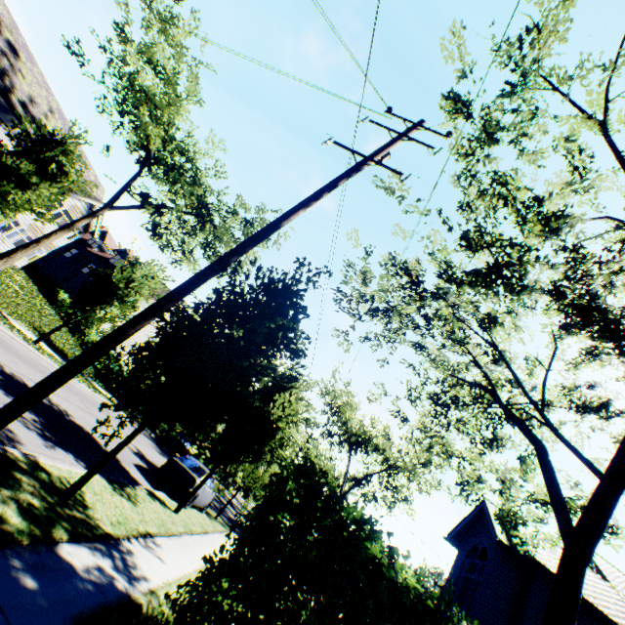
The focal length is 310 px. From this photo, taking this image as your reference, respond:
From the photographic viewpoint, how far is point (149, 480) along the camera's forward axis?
41.9 ft

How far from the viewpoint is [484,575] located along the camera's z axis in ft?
44.4

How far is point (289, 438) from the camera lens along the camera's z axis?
12.3 m

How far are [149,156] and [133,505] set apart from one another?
23.1 metres

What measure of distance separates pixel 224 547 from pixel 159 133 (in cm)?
2242

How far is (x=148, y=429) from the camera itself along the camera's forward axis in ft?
90.6

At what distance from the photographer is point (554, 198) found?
304 inches

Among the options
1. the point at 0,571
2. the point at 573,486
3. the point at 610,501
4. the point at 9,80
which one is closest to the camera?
the point at 0,571

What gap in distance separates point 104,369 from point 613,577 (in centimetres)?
3653

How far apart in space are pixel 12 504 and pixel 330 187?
298 inches

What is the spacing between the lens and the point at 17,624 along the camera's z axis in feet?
9.77

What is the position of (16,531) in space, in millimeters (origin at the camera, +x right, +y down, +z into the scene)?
(-3744, 2769, 3947)

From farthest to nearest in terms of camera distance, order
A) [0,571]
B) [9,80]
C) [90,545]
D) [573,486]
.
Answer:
[9,80]
[573,486]
[90,545]
[0,571]

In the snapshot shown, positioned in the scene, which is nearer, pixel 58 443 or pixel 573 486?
pixel 58 443

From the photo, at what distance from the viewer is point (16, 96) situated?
73.5 ft

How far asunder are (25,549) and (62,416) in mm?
7486

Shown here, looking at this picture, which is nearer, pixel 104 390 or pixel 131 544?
pixel 131 544

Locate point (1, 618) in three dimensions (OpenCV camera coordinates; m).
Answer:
(-2.88, 2.84, 2.90)

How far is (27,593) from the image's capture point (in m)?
3.36

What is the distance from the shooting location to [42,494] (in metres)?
5.13

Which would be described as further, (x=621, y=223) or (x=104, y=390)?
(x=104, y=390)

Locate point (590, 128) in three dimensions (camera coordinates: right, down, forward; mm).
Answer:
(5400, -3578, 6074)

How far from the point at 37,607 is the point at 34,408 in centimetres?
691
